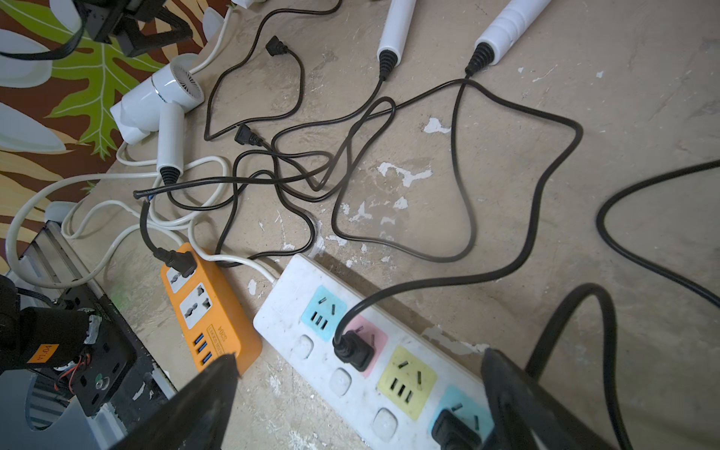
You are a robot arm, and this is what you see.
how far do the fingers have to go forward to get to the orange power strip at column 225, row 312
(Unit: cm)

12.8 centimeters

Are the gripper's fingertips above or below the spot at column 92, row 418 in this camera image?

above

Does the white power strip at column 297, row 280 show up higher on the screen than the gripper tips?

yes

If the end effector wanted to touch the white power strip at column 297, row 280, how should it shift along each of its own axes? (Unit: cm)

6.0 centimeters left, 6.5 centimeters down and 13.2 centimeters forward

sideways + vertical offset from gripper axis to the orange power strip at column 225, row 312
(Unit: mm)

136 millimeters left and 101 millimeters down

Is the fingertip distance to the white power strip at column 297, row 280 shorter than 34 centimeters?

yes

